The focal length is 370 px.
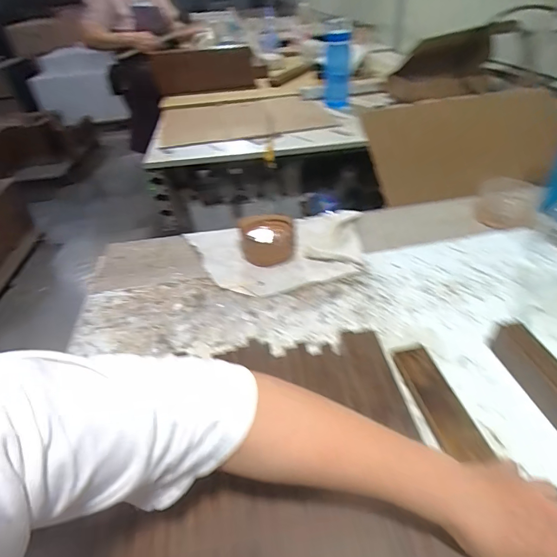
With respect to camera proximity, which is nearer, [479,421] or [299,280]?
[479,421]

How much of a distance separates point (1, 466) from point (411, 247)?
0.678 meters

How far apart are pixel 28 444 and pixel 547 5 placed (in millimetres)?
1652

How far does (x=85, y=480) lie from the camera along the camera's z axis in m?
0.189

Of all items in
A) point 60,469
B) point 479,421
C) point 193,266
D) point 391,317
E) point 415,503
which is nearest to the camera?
point 60,469

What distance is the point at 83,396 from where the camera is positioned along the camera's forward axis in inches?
7.87

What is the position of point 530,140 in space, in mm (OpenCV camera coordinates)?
(836, -457, 1228)

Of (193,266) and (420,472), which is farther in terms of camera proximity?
(193,266)

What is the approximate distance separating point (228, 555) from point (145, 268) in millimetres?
533

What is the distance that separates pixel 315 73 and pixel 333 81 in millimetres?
168

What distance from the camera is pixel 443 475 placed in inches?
10.75

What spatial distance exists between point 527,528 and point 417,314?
0.317m

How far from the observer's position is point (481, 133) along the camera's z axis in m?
1.241

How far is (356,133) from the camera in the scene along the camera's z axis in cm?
123.2

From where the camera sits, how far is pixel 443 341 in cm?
52.1

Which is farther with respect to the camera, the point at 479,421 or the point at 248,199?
the point at 248,199

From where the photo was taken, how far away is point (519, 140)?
1.233 m

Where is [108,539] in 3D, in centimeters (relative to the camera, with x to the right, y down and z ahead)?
(-14.1, 21.7, 30.7)

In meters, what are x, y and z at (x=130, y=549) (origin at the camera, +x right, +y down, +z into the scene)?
(-0.121, 0.221, 0.302)

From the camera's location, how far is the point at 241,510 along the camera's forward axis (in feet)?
1.040

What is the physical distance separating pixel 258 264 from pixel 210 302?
0.412 feet

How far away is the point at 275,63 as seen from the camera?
94.53 inches

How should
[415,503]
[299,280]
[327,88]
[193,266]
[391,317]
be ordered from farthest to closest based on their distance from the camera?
1. [327,88]
2. [193,266]
3. [299,280]
4. [391,317]
5. [415,503]
